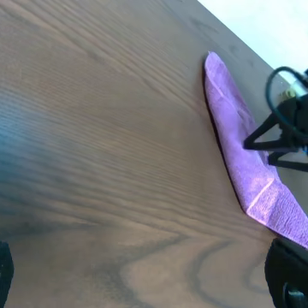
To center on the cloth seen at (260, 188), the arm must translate right.
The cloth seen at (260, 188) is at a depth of 39 cm.
